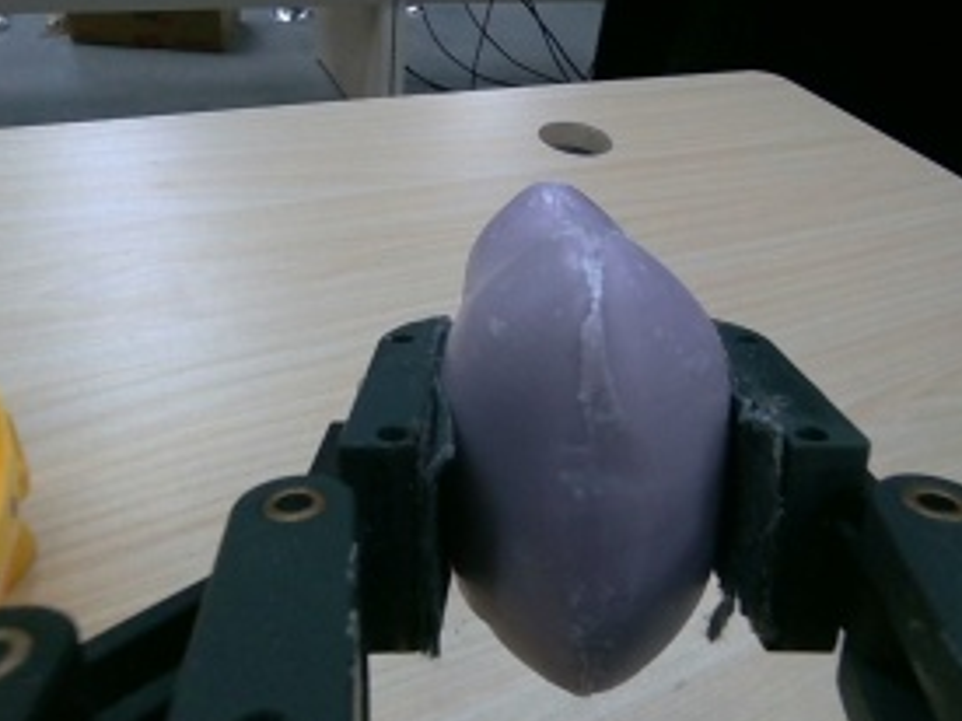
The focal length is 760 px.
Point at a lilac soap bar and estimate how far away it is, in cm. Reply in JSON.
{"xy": [585, 369], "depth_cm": 7.2}
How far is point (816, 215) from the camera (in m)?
0.48
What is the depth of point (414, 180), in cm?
44.5
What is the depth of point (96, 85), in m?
2.25
